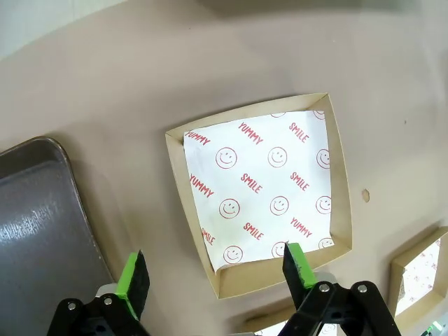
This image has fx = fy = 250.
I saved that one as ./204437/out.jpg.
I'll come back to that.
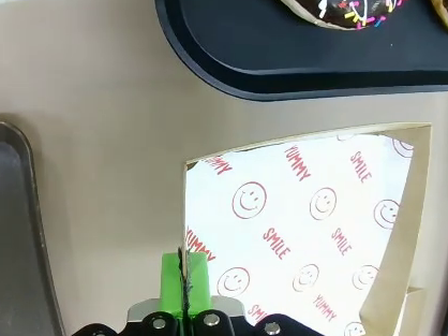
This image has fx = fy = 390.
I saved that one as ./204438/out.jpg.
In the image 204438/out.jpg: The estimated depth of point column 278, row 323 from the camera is 9.9 centimetres.
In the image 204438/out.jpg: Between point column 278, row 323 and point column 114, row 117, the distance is 26.2 centimetres.
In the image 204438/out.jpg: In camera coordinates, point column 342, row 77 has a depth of 21.2 centimetres.
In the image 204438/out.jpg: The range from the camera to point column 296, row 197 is 17.2 centimetres.
